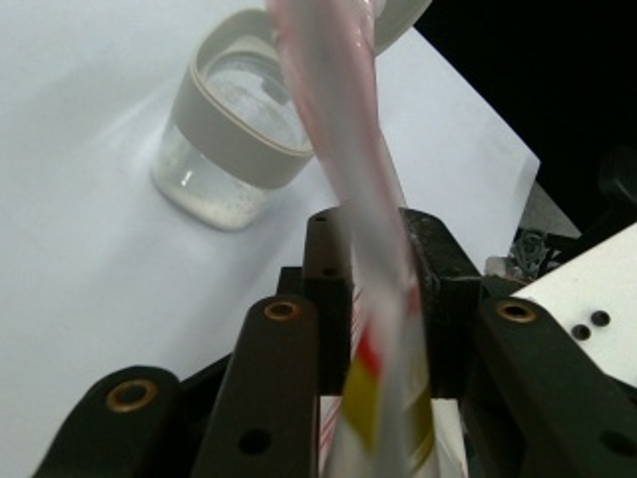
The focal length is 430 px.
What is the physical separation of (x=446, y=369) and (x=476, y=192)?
374 mm

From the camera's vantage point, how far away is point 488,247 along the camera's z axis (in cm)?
40.5

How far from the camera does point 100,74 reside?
10.93 inches

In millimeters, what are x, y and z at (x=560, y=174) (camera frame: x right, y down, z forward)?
(760, -203, 1332)

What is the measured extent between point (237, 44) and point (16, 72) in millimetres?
136

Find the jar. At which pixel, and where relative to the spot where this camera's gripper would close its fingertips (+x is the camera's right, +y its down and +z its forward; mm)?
(235,140), offset (-50, -47, 86)

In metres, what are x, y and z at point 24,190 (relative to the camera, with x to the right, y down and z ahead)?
(-0.158, -0.026, 0.234)

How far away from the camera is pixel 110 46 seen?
28.8 centimetres

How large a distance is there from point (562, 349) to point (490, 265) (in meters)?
0.353

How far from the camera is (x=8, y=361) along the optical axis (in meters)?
0.206

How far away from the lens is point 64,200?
0.242m

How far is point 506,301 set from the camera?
0.246 feet

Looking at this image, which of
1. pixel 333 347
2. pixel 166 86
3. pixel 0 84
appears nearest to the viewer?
pixel 333 347

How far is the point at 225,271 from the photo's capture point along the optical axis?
0.896 ft

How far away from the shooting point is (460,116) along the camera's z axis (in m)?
0.452

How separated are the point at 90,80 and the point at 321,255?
25.4cm

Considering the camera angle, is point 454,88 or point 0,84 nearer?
point 0,84

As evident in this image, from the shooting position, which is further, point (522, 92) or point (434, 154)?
point (522, 92)
